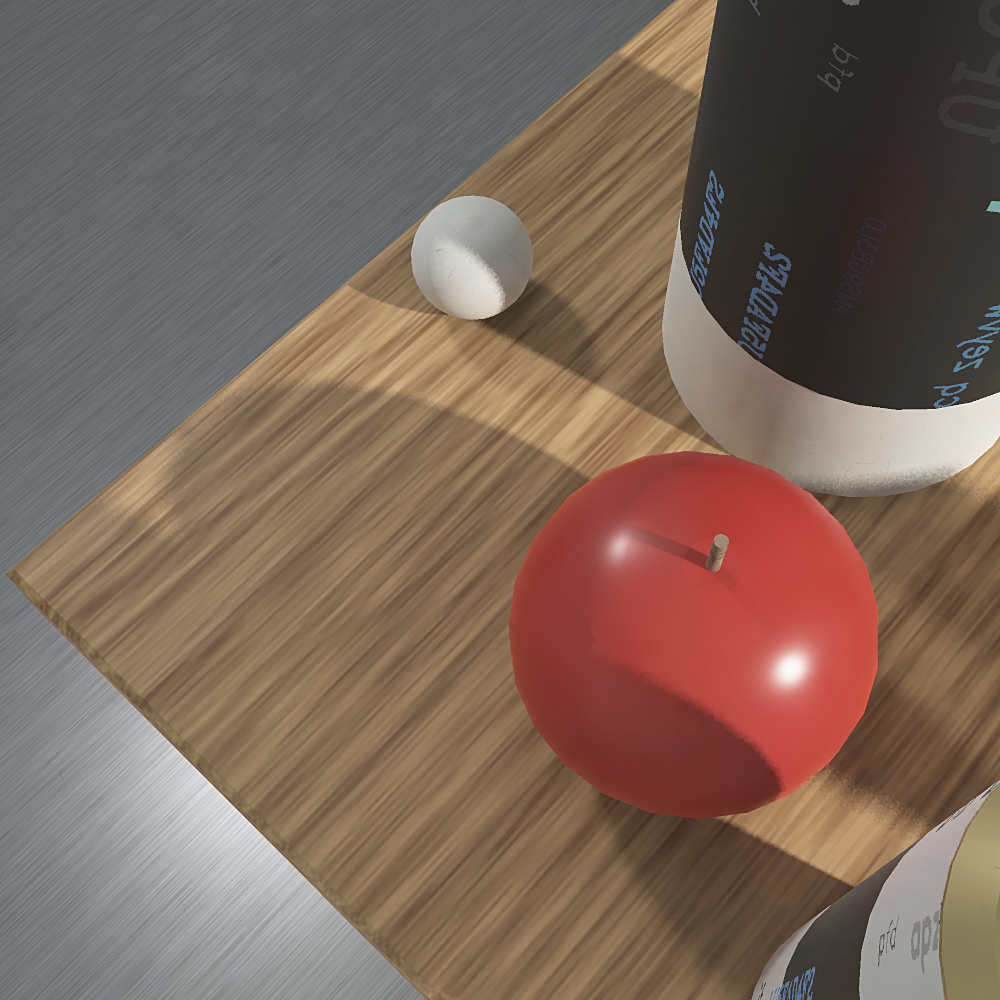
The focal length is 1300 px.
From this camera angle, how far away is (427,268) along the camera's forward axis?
0.302 meters

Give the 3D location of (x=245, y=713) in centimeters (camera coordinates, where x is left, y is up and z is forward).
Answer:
(5.4, -4.6, 27.7)

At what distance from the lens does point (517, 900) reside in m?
0.260

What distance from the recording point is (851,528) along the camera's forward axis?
0.295 meters

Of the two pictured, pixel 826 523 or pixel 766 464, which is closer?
pixel 826 523

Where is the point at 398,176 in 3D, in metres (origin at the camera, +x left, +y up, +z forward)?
(0.120, 0.381, 1.529)

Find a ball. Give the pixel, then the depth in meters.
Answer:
[472, 257], 0.297 meters

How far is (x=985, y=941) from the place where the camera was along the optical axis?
0.128 meters

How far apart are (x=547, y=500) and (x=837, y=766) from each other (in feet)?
0.282

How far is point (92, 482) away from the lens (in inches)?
53.34

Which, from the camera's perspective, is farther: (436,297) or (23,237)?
(23,237)

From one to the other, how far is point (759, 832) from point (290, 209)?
134.2 cm

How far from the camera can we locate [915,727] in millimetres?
274

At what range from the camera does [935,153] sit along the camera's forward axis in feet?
0.651

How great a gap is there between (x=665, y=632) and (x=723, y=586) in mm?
13

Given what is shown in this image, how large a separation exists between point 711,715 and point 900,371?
0.265 feet

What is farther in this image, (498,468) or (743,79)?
(498,468)

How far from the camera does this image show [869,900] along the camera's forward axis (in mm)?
172
